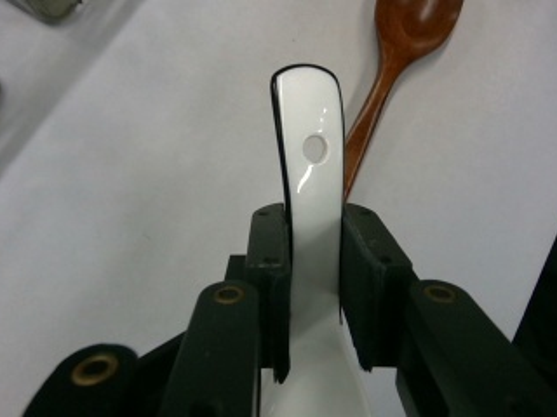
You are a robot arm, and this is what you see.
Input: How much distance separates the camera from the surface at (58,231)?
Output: That's 16.5 centimetres.
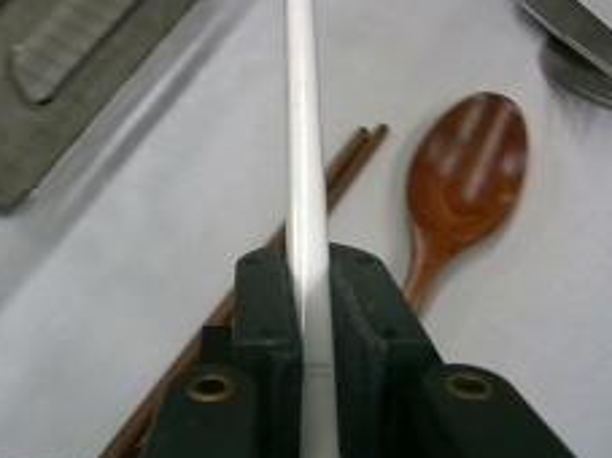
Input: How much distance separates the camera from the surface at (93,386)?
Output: That's 19.8 centimetres.
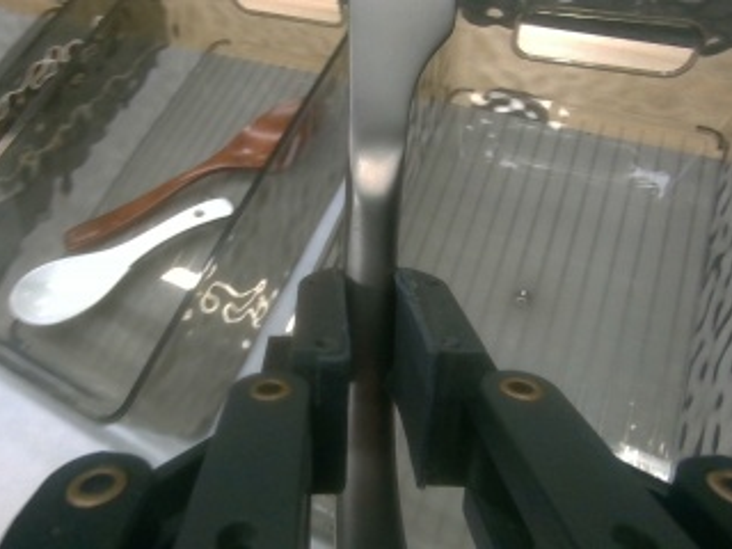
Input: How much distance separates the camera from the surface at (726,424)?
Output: That's 18.7 centimetres.
